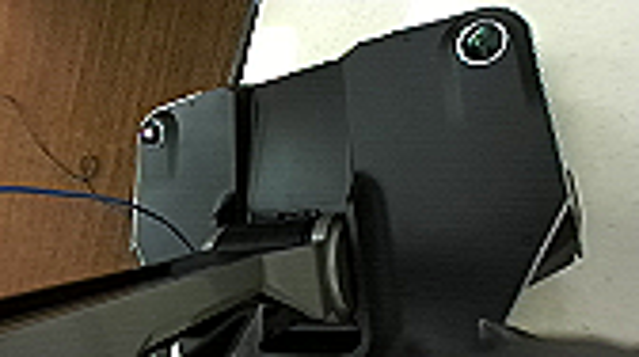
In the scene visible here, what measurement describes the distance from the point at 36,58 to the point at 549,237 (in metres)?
1.60

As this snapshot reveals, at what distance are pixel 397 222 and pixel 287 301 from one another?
0.16 metres

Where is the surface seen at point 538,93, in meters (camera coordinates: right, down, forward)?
(0.236, -0.092, 0.370)

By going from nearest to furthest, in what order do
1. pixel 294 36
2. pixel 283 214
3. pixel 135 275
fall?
pixel 135 275 < pixel 283 214 < pixel 294 36

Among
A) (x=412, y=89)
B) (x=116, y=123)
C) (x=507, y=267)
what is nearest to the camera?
(x=507, y=267)

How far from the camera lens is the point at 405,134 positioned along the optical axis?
0.42 meters

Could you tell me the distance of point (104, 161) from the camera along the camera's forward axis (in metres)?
1.11

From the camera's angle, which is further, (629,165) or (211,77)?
(211,77)

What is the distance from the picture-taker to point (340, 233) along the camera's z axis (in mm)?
376

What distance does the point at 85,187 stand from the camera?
44.97 inches

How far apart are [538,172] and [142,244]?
59.8 cm

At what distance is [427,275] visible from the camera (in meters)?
0.38

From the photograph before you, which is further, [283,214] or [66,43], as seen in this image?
[66,43]

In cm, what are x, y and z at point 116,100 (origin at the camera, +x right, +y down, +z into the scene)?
(-65.3, -25.2, 110.7)

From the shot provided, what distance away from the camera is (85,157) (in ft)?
3.77

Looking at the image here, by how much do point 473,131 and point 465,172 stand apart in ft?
0.16

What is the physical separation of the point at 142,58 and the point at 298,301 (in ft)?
3.40

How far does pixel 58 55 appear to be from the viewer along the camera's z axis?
3.981 ft

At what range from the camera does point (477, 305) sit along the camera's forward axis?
362 mm

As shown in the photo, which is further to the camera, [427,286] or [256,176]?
[256,176]

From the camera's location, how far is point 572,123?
1.950 ft

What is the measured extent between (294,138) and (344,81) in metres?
0.13

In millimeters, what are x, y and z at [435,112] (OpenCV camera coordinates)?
(141, -80, 415)
